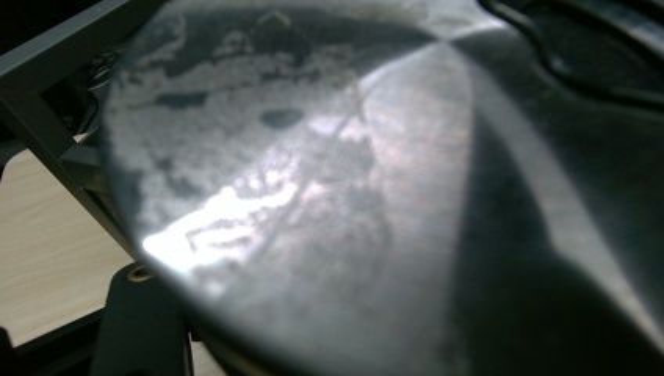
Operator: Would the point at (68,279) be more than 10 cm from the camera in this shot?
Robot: yes
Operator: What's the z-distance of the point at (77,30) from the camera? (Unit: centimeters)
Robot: 13.4
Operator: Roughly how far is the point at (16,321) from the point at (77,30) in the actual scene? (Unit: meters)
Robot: 0.215
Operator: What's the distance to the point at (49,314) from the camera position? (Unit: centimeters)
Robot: 23.4
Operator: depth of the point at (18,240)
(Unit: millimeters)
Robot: 276
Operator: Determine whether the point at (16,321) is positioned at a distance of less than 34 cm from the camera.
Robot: yes
